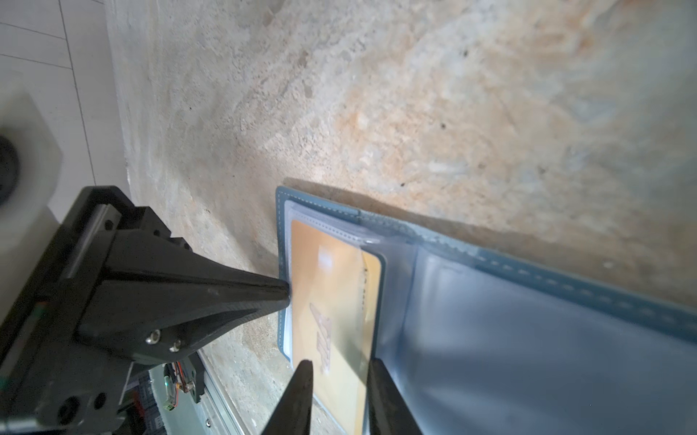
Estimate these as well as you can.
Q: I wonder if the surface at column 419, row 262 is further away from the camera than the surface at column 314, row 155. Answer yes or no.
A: no
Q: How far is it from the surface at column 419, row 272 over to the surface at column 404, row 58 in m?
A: roughly 0.068 m
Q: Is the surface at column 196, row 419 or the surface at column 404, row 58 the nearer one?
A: The surface at column 404, row 58, it seems.
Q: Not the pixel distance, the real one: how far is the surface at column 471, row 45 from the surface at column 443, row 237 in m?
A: Roughly 0.052 m in a straight line.
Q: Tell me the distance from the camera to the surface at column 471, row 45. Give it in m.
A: The surface at column 471, row 45 sits about 0.068 m away.
